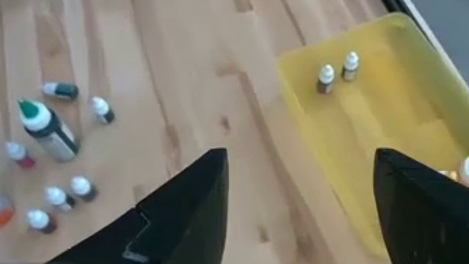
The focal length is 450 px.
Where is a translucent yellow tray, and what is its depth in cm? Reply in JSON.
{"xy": [407, 110], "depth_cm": 58.0}
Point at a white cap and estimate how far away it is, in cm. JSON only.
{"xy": [38, 217], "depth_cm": 47.2}
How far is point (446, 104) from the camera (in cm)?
57.0
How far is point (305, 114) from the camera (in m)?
0.58
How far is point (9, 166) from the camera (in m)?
0.54
